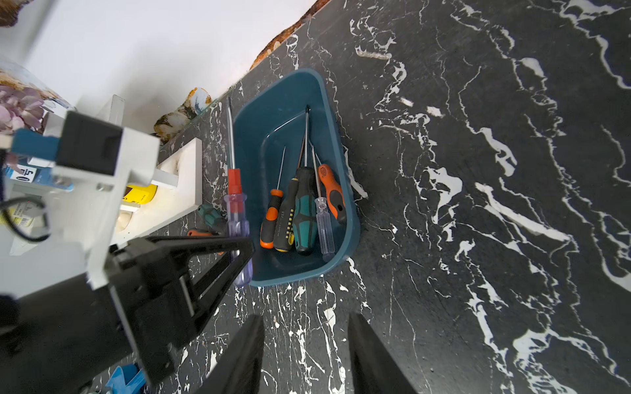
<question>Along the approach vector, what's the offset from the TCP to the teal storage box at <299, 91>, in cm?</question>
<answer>29.3 cm</answer>
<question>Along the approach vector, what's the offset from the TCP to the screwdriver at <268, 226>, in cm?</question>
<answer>19.8 cm</answer>
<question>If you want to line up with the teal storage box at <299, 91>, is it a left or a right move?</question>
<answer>left</answer>
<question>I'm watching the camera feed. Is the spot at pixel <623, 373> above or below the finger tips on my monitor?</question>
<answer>below</answer>
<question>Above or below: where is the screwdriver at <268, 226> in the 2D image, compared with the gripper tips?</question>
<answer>above</answer>
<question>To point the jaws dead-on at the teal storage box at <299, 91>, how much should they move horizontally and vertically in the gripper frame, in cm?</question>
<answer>left: 1.3 cm / up: 7.6 cm</answer>
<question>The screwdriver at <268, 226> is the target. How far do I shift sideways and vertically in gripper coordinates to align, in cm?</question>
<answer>left: 5.5 cm / down: 8.1 cm</answer>
